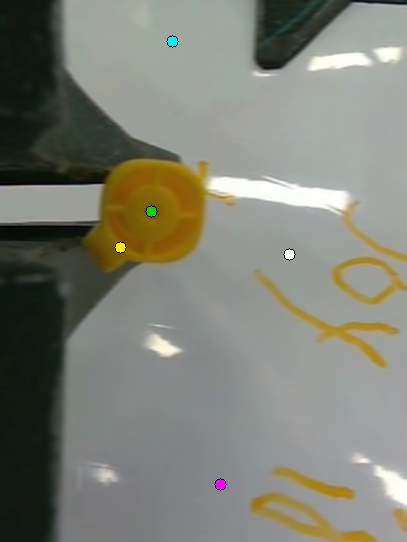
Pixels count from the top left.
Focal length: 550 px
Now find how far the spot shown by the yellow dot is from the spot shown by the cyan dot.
203 mm

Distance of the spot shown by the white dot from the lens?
200 mm

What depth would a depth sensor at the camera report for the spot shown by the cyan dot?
254 mm

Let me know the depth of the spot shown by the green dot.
81 mm

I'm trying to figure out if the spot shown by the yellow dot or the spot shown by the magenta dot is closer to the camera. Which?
the spot shown by the yellow dot

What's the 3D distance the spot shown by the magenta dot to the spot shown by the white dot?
80 mm

